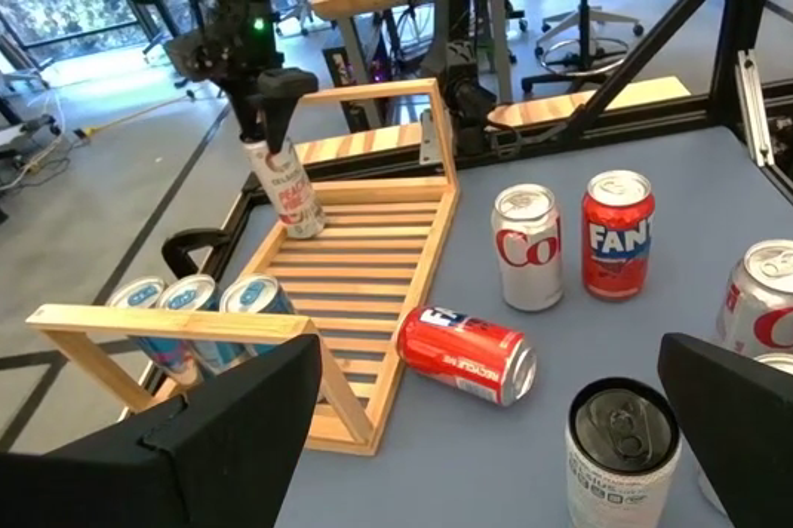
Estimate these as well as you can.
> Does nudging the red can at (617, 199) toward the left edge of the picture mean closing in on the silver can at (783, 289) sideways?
no
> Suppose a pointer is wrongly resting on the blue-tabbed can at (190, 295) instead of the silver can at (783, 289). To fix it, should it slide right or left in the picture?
right
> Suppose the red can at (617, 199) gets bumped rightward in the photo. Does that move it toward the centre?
no
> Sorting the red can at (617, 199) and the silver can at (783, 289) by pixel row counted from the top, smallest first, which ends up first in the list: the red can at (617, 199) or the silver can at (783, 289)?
the red can
